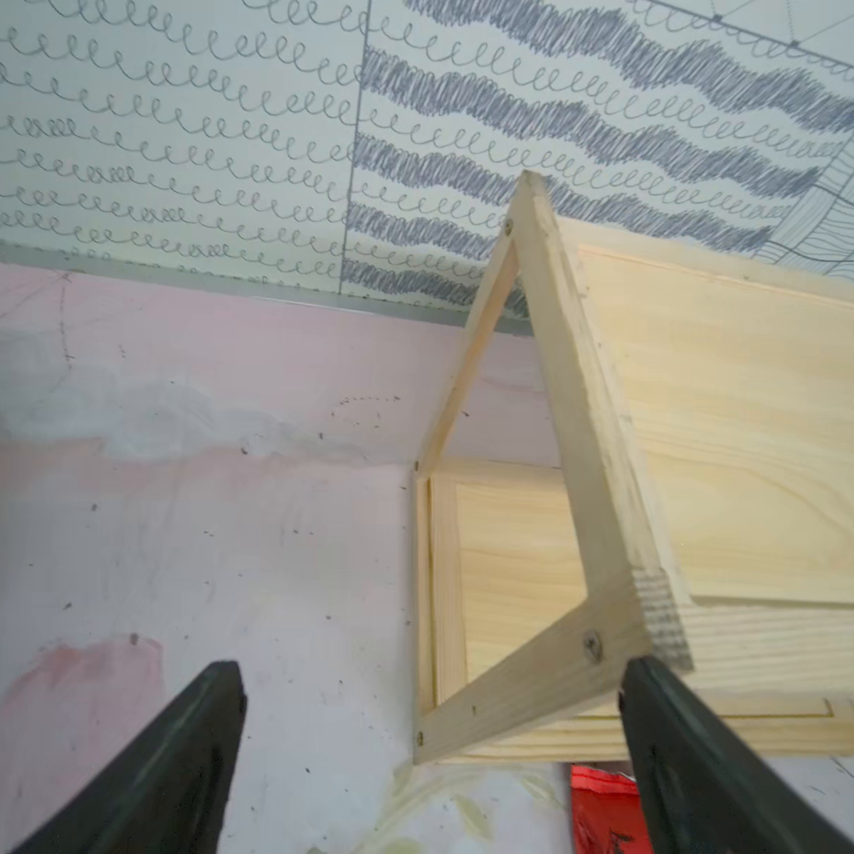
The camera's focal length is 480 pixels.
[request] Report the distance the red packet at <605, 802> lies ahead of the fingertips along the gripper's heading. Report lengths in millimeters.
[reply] 83 mm from the fingertips.
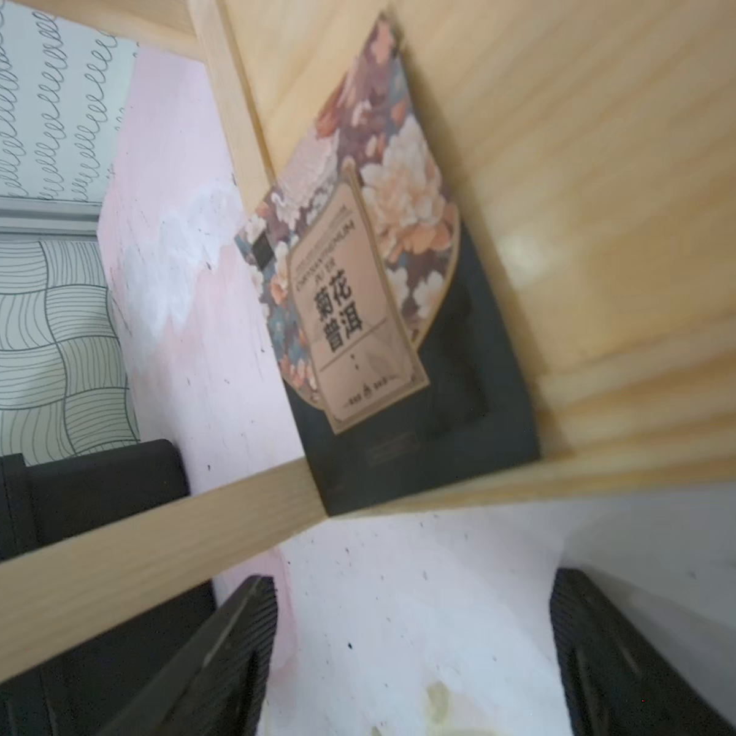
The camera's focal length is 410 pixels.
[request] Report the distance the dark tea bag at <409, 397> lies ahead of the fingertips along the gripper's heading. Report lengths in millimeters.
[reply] 14 mm from the fingertips.
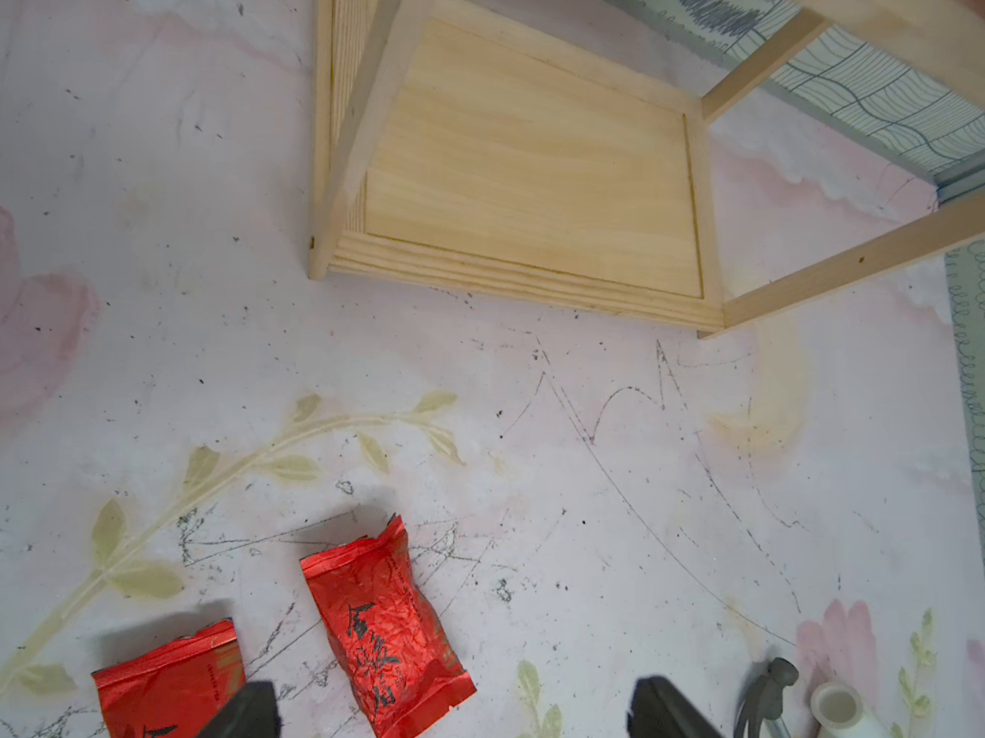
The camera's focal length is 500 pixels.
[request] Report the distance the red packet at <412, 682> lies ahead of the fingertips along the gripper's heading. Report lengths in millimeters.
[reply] 102 mm from the fingertips.
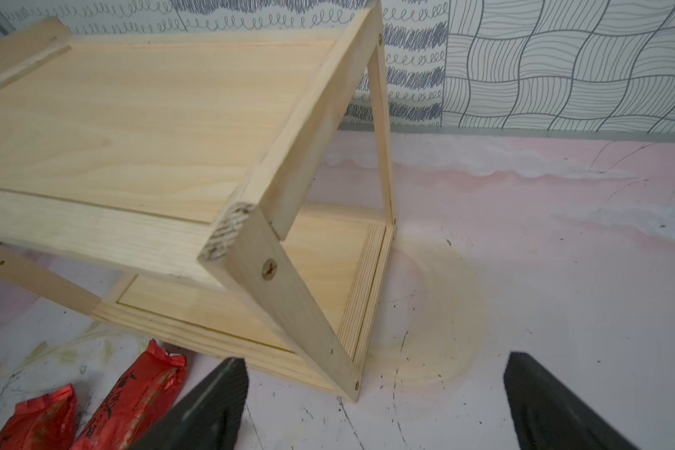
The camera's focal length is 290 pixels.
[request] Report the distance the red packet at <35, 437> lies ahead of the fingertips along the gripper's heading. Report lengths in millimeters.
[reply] 69 mm from the fingertips.
